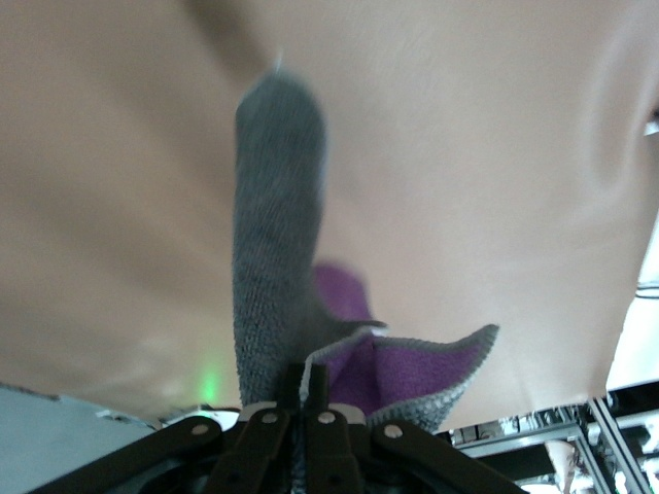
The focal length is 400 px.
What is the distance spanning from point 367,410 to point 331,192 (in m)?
0.36

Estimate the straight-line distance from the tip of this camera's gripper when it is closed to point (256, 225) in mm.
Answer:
84

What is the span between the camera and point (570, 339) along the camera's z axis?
2.998 ft

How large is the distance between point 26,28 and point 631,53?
21.30 inches

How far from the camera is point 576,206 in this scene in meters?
0.55

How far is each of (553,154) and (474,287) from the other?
27.8cm

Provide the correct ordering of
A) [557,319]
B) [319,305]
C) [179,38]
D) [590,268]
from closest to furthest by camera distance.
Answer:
[319,305] < [179,38] < [590,268] < [557,319]

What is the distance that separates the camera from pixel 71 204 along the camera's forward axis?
45.1cm

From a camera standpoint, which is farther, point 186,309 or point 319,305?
point 186,309

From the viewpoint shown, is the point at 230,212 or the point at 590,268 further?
the point at 590,268

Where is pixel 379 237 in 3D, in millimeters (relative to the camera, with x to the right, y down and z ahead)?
(65, -20, 560)

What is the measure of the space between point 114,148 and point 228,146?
0.372ft

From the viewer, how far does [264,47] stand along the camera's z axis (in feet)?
1.14

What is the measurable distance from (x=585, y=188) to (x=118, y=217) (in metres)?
0.60

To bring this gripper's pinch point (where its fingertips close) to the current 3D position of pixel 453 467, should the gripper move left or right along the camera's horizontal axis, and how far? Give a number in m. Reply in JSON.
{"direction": "right", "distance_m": 0.040}

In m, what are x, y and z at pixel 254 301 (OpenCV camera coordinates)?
(-0.034, 0.021, 0.173)

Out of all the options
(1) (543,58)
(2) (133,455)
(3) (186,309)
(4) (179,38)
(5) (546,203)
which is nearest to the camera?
(2) (133,455)

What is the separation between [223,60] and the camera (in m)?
0.35

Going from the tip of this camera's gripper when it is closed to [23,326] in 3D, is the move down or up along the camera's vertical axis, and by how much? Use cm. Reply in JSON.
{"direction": "down", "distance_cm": 5.6}

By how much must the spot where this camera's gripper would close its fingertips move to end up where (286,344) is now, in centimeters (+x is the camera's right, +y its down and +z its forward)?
(-0.9, -2.3, 0.2)

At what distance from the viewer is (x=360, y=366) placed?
172 mm

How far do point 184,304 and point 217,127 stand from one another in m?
0.33

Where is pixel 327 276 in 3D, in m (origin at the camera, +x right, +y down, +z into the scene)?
(-0.003, 0.015, 0.241)

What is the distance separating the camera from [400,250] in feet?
1.93

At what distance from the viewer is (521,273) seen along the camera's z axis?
0.67 metres

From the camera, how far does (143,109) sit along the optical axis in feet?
1.24

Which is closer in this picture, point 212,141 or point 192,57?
point 192,57
